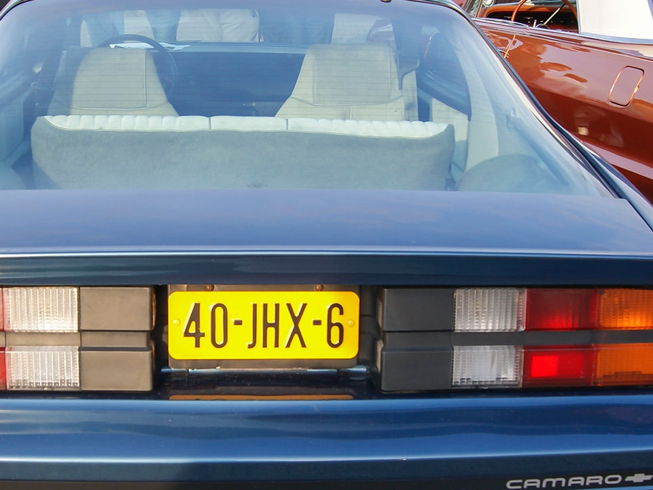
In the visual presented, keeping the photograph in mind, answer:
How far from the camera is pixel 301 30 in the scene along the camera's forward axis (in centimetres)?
257

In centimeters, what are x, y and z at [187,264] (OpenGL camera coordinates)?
(-24, -3, -160)

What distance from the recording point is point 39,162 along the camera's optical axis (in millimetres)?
2245

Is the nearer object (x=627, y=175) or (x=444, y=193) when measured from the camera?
(x=444, y=193)

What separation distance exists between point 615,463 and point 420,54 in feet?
4.27

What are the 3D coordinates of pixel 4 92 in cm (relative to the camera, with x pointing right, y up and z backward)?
(-83, 39, -236)

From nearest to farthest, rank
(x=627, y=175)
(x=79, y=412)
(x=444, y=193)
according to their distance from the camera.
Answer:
(x=79, y=412), (x=444, y=193), (x=627, y=175)

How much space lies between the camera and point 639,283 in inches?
68.9

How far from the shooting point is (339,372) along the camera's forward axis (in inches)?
69.1

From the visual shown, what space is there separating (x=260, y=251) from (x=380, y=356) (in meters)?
0.30

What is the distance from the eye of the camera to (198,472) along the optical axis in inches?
62.8

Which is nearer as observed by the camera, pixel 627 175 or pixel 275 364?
pixel 275 364

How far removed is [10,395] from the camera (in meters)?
1.65

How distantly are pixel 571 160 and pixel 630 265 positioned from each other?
1.88 feet

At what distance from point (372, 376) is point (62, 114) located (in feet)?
3.64

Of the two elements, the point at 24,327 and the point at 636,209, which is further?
the point at 636,209

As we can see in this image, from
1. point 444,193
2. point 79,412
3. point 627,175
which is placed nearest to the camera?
point 79,412

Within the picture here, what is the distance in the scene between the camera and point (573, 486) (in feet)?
5.61

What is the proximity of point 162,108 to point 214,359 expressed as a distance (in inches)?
35.4

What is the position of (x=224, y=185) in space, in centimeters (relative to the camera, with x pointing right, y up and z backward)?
(-22, 13, -205)

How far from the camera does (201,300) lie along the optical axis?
1.67m

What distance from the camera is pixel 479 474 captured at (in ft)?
5.44

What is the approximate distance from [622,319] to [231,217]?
748 mm
